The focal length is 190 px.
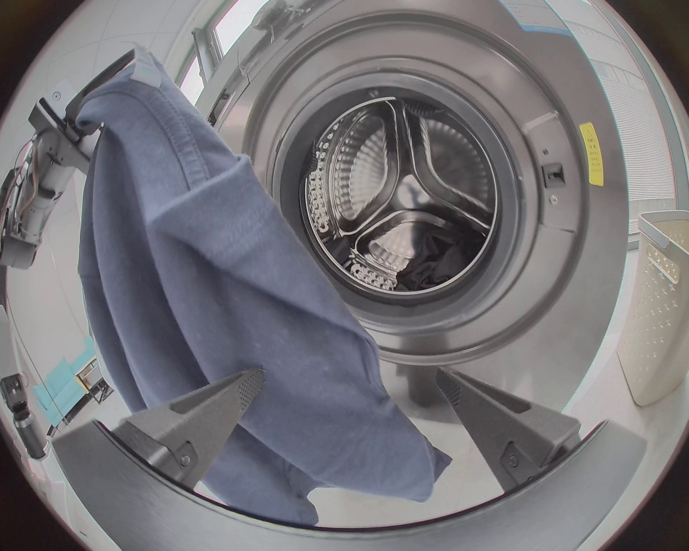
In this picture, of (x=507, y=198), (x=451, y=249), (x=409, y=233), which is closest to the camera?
(x=507, y=198)

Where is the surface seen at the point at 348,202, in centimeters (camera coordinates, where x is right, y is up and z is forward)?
(0.9, 21.3, 52.8)

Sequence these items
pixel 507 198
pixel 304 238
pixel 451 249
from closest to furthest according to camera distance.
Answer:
pixel 507 198 < pixel 451 249 < pixel 304 238

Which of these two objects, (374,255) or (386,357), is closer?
(386,357)

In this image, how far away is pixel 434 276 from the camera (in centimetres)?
29.6

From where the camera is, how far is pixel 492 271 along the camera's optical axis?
16.0 centimetres

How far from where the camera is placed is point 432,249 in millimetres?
313

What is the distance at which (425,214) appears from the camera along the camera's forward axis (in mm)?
421

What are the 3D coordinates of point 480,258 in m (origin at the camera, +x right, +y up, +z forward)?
(0.180, 0.021, 0.215)

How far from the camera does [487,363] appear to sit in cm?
20.2

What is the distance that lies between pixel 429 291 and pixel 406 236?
0.231m

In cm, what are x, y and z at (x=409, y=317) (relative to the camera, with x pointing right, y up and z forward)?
(8.8, -5.9, 24.5)

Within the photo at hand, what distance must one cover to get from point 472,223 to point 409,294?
255mm

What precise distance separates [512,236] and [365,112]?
1.434 ft

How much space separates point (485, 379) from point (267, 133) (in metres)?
0.475

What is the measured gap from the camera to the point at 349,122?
390mm

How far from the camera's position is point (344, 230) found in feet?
1.870

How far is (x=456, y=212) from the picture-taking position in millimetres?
384

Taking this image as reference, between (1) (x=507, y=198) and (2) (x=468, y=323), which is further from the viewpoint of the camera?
(2) (x=468, y=323)

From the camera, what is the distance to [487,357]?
19.8cm

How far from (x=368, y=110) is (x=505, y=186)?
1.327 ft

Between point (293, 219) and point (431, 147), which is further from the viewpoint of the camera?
point (431, 147)

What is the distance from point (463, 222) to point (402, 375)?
14.16 inches
